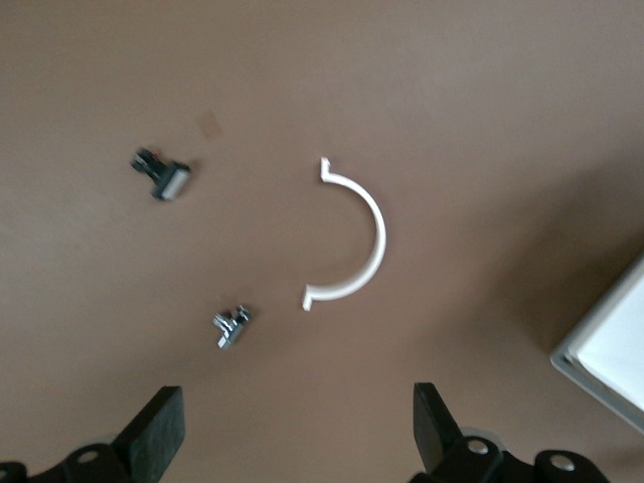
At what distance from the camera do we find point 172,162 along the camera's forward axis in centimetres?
46.1

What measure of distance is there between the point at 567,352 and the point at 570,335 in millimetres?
26

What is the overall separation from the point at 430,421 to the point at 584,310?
54.5 cm

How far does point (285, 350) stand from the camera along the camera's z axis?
540 millimetres

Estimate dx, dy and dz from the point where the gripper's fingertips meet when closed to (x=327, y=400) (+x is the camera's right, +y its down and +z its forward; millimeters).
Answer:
(14, 160, 394)

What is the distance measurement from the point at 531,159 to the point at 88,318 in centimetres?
62.4

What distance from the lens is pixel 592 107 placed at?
49.6 centimetres

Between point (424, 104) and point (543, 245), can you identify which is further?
point (543, 245)

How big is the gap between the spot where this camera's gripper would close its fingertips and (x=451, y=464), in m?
0.079

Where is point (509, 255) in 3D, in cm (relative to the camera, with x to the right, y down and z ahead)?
(25.2, 1.2, 52.9)

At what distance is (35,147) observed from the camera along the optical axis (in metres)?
0.474

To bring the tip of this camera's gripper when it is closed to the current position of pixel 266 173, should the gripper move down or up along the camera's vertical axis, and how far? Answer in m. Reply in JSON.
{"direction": "up", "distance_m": 0.154}

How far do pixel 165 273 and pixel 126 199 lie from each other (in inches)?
4.14

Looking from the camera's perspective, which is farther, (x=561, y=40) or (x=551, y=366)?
(x=551, y=366)

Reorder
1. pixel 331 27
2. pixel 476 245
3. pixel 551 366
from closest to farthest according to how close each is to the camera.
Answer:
pixel 331 27 < pixel 476 245 < pixel 551 366

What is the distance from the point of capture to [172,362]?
0.536 metres

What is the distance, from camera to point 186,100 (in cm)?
47.2

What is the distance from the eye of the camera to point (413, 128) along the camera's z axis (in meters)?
0.491

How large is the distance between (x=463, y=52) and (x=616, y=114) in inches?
8.58

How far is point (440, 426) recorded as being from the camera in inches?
4.59

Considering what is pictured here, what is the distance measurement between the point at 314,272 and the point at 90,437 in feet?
1.315

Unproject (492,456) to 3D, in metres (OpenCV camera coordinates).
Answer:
(0.043, 0.055, 0.100)

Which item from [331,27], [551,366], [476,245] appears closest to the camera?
[331,27]

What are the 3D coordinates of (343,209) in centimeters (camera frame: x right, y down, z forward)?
(2.4, -4.7, 50.7)

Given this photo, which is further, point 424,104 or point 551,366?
point 551,366

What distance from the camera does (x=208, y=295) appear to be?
20.47 inches

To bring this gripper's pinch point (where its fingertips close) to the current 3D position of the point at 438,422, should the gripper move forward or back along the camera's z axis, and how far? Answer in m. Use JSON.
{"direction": "back", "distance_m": 0.045}
